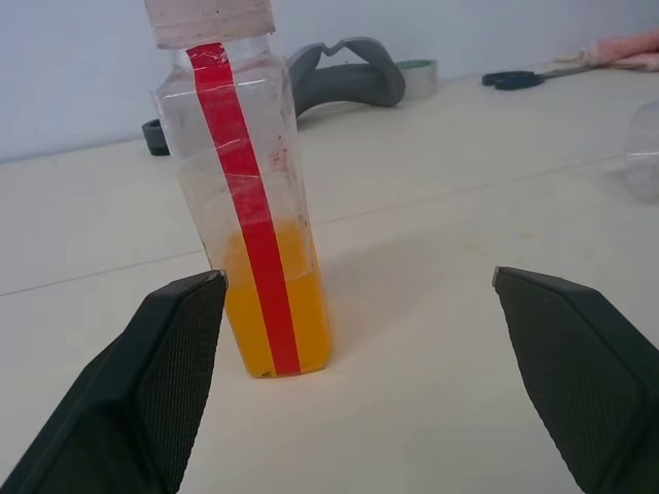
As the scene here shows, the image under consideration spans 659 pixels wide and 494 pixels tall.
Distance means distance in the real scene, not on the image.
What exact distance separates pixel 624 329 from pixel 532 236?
22.0 centimetres

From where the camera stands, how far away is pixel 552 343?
0.257 feet

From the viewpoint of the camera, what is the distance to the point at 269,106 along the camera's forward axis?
13.0 centimetres

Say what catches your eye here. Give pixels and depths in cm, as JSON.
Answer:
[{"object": "drink", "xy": [278, 324], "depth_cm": 17.4}]

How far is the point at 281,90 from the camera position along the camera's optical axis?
0.130 m

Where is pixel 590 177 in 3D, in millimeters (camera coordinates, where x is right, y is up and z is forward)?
(208, 62, 326)

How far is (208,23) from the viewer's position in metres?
0.123

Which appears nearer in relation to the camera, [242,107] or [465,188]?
[242,107]

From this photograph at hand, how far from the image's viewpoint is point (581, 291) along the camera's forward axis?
0.252 ft

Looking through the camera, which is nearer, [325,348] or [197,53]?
[197,53]

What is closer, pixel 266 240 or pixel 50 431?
pixel 50 431

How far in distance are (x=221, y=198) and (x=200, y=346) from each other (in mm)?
73

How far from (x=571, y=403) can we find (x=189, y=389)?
6.9 cm

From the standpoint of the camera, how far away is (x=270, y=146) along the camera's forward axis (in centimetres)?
13.7

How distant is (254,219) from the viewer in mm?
149

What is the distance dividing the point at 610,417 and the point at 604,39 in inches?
31.23

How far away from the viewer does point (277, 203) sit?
14.8 centimetres

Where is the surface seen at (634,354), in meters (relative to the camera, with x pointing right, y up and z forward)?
(0.046, -0.015, 0.062)
